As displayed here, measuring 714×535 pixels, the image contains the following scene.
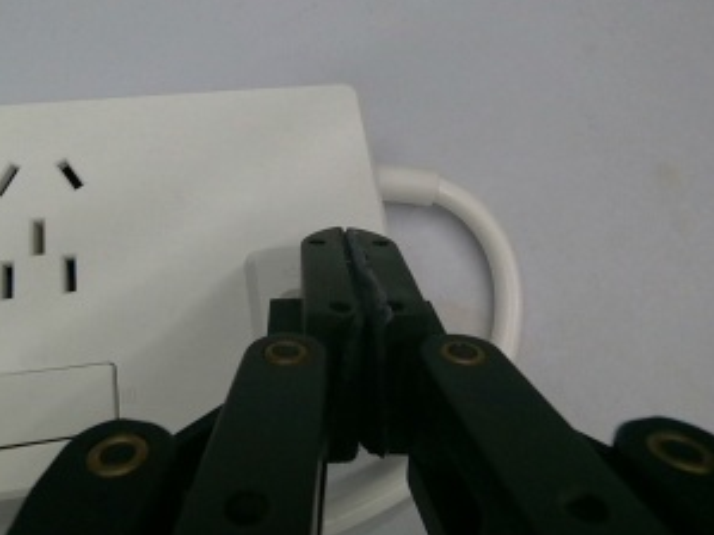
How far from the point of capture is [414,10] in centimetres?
17.0

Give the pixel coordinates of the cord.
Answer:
[488,230]

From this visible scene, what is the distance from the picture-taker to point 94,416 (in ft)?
0.32

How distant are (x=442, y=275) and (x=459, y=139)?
4.3 cm

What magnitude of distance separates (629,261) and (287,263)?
4.11 inches

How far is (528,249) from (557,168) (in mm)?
29

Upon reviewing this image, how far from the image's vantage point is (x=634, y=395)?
14.6 centimetres

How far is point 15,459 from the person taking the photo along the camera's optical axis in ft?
0.30

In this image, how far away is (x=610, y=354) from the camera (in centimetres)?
14.9

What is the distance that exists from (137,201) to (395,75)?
3.53 inches

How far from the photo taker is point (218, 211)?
0.375 ft

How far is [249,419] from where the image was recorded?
6.1 cm

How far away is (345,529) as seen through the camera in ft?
0.37

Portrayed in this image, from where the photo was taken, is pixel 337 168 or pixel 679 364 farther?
pixel 679 364

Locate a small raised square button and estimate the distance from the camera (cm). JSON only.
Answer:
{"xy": [273, 271], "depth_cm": 11.1}

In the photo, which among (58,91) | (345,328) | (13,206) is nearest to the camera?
(345,328)

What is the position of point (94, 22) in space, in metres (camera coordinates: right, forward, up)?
(-0.080, 0.150, 0.074)

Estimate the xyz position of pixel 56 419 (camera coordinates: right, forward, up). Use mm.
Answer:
(-59, 95, -30)

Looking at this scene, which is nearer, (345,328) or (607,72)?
(345,328)
